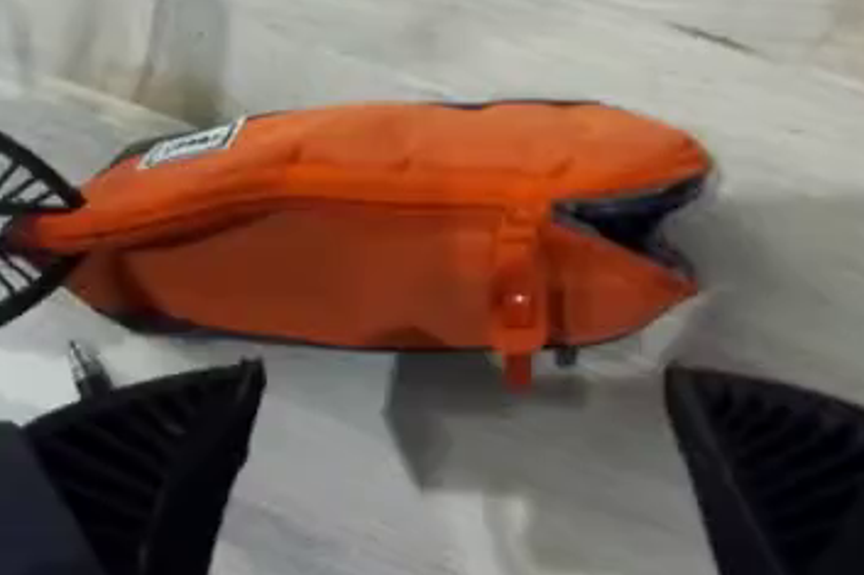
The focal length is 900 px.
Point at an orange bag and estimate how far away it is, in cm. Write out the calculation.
Position in the image: (358, 226)
Edges: (28, 243), (662, 243)
Size in pixels = 662 - 28 = 634 px
Physical size ≈ 19.7 cm
Distance = focal length · physical size / size in pixels = 900 · 19.7 / 634 = 28.0 cm
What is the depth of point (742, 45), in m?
0.316
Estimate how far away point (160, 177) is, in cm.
27.4
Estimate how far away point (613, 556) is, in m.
0.332
